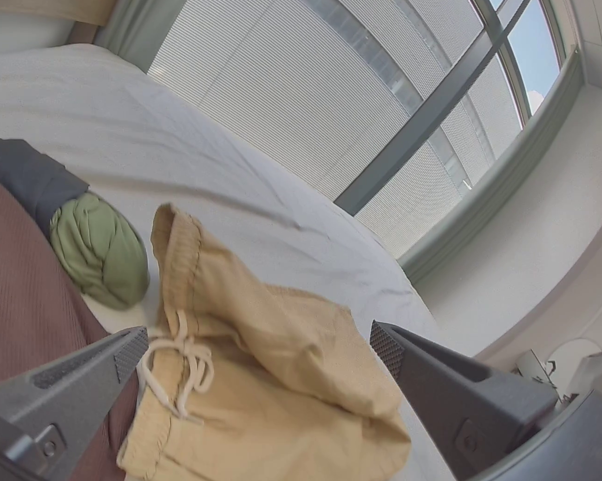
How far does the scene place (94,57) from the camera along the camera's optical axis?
1.496 ft

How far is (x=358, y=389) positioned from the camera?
0.30m

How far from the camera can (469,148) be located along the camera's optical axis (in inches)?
58.24

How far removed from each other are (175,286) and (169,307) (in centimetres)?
2.6

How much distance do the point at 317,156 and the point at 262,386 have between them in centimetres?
126.3

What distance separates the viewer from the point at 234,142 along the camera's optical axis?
0.85 m

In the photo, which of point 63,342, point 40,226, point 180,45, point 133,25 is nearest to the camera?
point 63,342

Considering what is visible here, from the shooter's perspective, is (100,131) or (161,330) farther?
(100,131)

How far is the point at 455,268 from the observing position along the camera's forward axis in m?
1.88

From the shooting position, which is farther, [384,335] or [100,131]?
[100,131]

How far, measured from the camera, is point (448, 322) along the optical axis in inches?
69.73

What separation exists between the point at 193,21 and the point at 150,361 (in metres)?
1.23

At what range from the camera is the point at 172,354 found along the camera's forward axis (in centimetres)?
19.9

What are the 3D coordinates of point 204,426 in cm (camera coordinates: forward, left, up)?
(18.1, 7.9, -17.5)

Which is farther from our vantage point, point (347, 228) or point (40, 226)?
point (347, 228)

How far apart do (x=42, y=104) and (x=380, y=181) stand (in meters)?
1.51

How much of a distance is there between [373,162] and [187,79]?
116.7 cm

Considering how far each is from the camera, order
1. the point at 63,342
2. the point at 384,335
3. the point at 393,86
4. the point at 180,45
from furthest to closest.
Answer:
the point at 393,86 → the point at 180,45 → the point at 63,342 → the point at 384,335

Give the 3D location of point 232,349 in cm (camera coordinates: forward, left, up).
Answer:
(25.0, 7.1, -12.3)

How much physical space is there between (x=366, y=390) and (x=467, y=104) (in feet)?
5.65

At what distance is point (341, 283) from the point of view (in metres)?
0.64

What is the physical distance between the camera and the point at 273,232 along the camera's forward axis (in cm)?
55.5

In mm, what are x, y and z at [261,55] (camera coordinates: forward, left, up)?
(900, 151, 849)
